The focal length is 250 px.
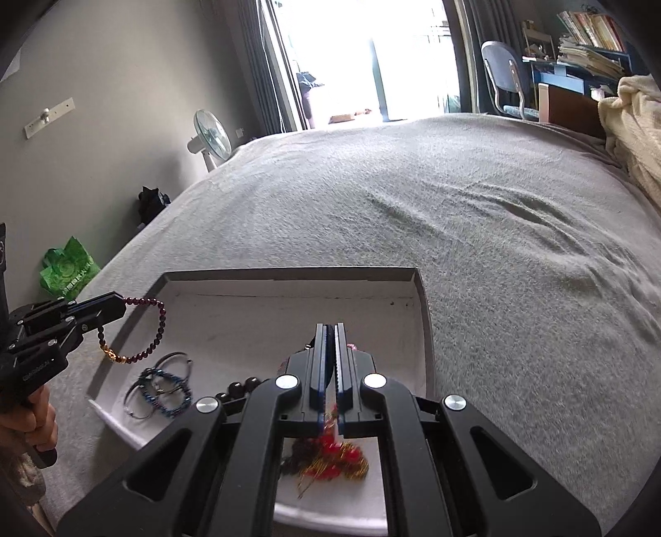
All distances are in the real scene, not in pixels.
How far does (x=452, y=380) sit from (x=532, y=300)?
0.379 ft

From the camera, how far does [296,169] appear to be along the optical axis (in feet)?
1.782

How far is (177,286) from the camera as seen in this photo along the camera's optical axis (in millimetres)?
279

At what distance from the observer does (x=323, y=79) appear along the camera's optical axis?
7.244 ft

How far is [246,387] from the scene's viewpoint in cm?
17.4

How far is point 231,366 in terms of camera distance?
20.1cm

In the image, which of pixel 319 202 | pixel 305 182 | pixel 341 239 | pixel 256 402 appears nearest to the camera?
pixel 256 402

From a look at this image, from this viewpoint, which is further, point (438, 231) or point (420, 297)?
point (438, 231)

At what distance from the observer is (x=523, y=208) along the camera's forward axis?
274 mm

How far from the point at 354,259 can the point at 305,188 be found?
0.732 feet

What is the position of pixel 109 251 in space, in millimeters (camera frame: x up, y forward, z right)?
(116, 1069, -1264)

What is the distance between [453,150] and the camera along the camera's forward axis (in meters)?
0.473

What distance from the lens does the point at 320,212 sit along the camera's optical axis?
369 millimetres

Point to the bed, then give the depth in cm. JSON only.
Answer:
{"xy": [453, 198], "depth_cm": 32.6}

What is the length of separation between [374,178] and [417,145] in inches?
8.67

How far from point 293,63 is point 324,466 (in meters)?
2.980

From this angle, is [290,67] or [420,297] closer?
[420,297]

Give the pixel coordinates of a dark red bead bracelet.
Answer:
(137, 331)

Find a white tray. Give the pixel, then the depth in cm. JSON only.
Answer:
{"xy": [289, 281], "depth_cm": 23.6}

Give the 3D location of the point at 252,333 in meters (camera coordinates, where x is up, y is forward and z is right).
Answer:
(-0.058, 0.225, -0.069)
